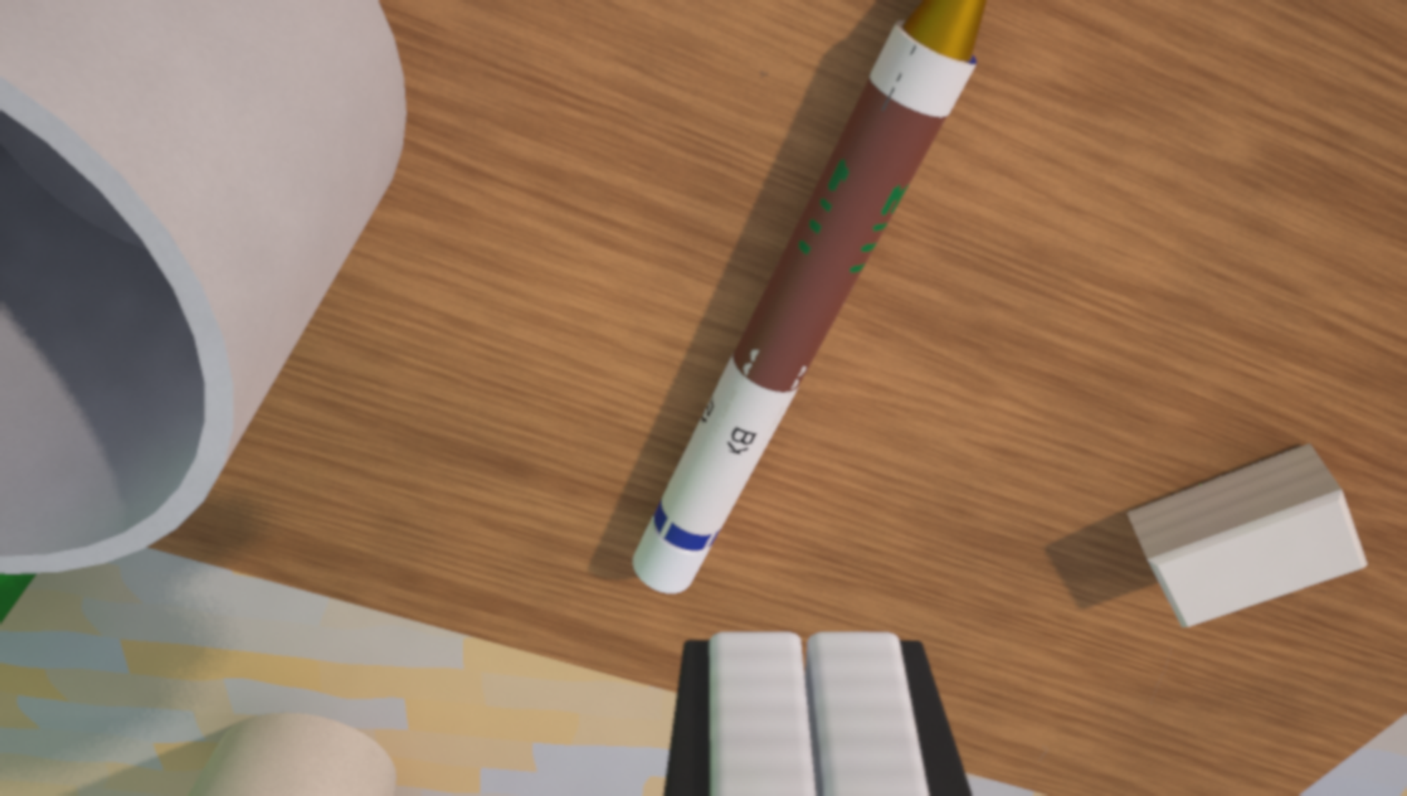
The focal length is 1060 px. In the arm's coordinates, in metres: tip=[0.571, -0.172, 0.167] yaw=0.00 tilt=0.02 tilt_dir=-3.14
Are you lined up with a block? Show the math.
Block: pixel (1248, 536)
Where the gripper would land: (769, 204)
Offset right in the picture ≈ 0.094 m
Offset up in the picture ≈ -0.061 m
Picture right, in the arm's axes = (cos(yaw), sin(yaw)) = (cos(0.00), sin(0.00)) = (1.000, 0.000)
Picture up, in the arm's axes = (-sin(yaw), cos(yaw)) = (0.000, 1.000)
Move = offset right * picture right + offset up * picture up = 0.094 * (1.000, 0.000) + (-0.061) * (0.000, 1.000) = (0.094, -0.061) m
New position = tip + move = (0.571, -0.172) + (0.094, -0.061) = (0.665, -0.233) m
Distance to move = sqrt(0.094^2 + (-0.061)^2) = 0.112 m
Lined up (within 0.02 m)? 0.112 >= 0.02, so no
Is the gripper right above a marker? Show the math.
Marker: pixel (813, 279)
Where the gripper would land: (769, 204)
Offset right in the picture ≈ 0.007 m
Offset up in the picture ≈ -0.007 m
Picture right, in the arm's axes = (cos(yaw), sin(yaw)) = (cos(0.00), sin(0.00)) = (1.000, 0.000)
Picture up, in the arm's axes = (-sin(yaw), cos(yaw)) = (0.000, 1.000)
Move = offset right * picture right + offset up * picture up = 0.007 * (1.000, 0.000) + (-0.007) * (0.000, 1.000) = (0.007, -0.007) m
New position = tip + move = (0.571, -0.172) + (0.007, -0.007) = (0.578, -0.179) m
Distance to move = sqrt(0.007^2 + (-0.007)^2) = 0.010 m
Lined up (within 0.02 m)? 0.010 < 0.02, so yes
